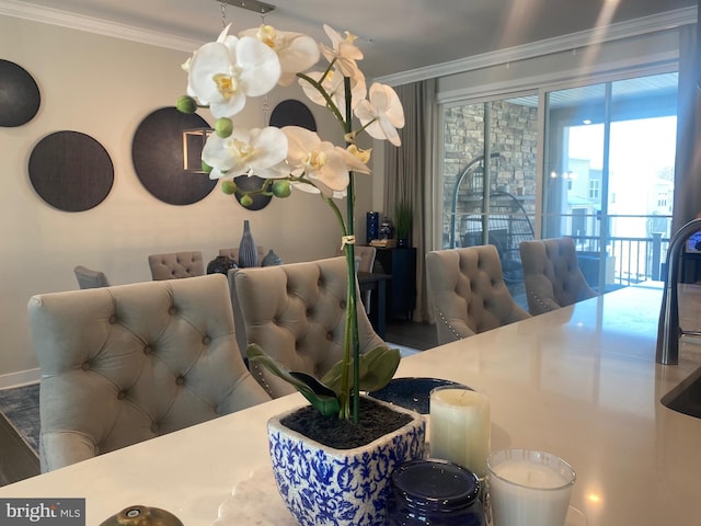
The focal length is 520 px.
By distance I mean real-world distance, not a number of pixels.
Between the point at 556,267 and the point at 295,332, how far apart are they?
1.68m

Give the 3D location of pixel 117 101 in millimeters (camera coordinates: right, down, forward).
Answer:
(-1839, -1277, 4102)

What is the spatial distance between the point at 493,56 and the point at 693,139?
188cm

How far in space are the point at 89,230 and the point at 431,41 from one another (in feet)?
10.5

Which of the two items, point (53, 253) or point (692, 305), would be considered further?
point (53, 253)

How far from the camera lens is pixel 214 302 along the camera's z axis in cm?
144

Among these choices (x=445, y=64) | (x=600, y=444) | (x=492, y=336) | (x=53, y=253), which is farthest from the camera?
(x=445, y=64)

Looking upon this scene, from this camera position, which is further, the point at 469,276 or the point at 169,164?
the point at 169,164

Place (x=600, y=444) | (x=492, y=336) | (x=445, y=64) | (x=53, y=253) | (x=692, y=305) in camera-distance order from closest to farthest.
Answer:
(x=600, y=444) → (x=492, y=336) → (x=692, y=305) → (x=53, y=253) → (x=445, y=64)

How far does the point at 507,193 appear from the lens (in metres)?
5.13

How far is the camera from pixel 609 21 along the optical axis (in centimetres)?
393

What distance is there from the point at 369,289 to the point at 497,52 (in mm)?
2695

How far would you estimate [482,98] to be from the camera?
5086 mm

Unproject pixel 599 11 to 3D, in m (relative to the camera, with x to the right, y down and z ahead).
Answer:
(1.78, -1.79, 3.70)

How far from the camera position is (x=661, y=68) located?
395cm

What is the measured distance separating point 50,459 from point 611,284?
14.6ft

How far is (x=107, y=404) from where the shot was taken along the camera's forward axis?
1.24m

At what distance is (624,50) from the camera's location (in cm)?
409

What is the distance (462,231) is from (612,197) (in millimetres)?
1550

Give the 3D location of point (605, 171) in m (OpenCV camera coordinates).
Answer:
(2.14, -0.77, 4.37)

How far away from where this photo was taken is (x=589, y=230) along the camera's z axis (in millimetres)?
4508

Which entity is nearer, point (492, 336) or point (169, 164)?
point (492, 336)

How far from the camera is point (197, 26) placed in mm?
4145
